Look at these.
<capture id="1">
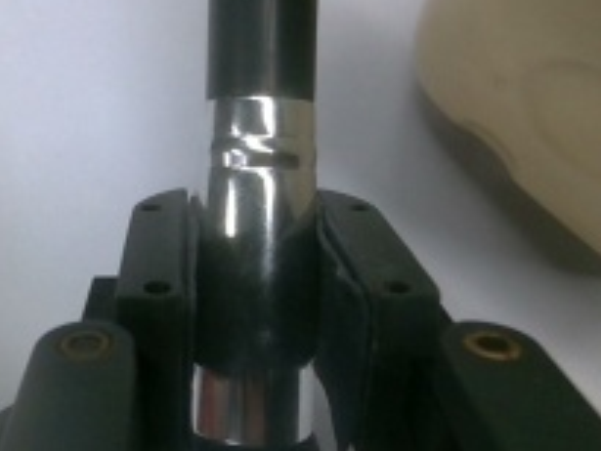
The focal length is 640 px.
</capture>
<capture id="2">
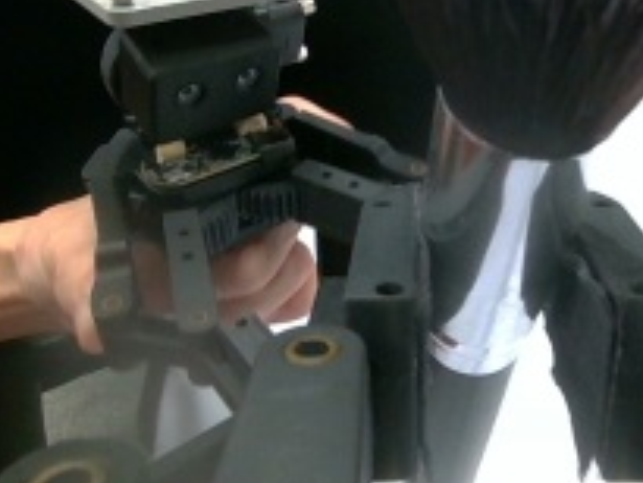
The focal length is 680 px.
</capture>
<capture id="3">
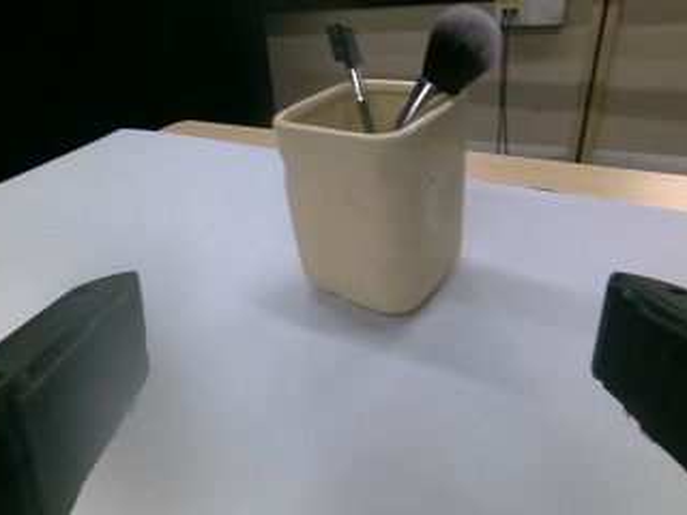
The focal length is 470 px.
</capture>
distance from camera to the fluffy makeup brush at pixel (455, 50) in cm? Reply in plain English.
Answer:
22.0 centimetres, roughly.
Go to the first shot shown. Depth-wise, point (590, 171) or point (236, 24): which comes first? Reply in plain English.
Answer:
I'd say point (236, 24).
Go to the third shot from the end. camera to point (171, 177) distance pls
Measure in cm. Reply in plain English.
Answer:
Around 15.3 centimetres.
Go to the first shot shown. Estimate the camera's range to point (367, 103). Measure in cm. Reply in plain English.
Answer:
About 15.8 centimetres.
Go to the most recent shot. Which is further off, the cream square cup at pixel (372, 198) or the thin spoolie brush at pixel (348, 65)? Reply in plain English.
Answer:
The thin spoolie brush, by depth.
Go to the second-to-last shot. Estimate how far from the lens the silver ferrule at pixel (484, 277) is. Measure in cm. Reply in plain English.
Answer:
Approximately 8.7 centimetres.
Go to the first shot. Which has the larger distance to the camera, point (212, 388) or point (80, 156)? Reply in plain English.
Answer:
Point (80, 156), I'd say.
